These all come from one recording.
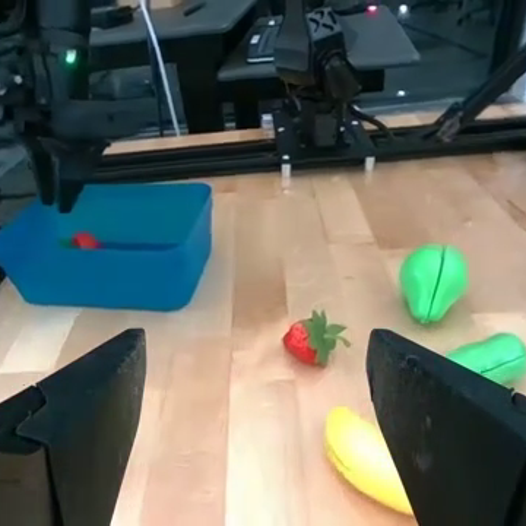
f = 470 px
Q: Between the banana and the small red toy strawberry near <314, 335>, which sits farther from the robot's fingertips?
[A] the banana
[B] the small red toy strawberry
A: B
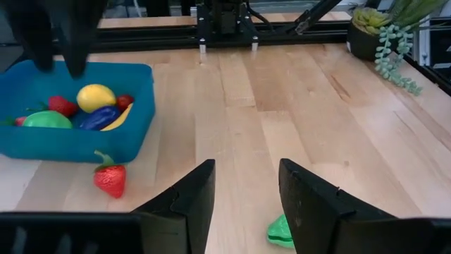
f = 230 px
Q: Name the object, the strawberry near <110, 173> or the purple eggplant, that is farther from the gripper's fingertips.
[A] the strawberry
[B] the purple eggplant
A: B
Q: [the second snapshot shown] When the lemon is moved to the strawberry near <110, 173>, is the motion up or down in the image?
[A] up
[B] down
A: B
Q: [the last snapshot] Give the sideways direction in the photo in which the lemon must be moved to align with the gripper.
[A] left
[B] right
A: B
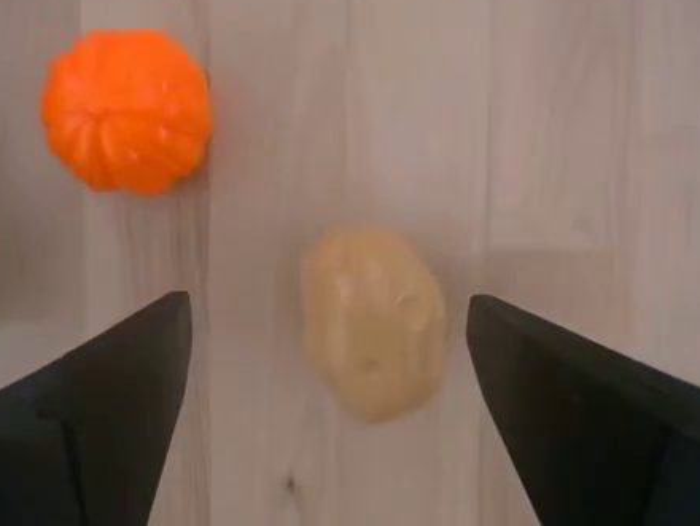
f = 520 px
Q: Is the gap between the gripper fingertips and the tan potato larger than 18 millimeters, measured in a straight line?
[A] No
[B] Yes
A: B
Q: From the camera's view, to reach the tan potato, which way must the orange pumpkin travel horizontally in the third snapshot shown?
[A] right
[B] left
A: A
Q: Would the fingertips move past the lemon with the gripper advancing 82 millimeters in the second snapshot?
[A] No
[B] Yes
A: A
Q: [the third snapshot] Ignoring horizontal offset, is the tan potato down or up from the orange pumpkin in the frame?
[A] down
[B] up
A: A
